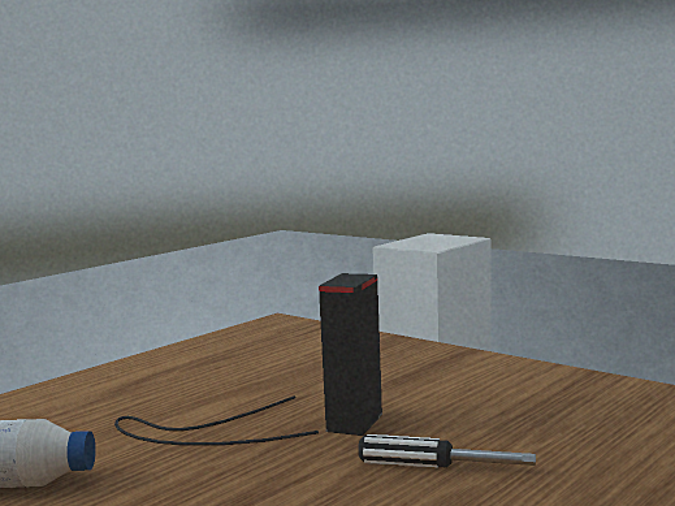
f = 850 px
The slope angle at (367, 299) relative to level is 90°.
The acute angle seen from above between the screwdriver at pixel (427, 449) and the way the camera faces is 75°.
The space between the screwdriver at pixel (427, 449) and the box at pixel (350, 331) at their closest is 4.1 cm.
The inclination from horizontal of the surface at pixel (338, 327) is 90°.
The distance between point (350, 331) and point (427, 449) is 12.0 cm.
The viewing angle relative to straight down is 80°.
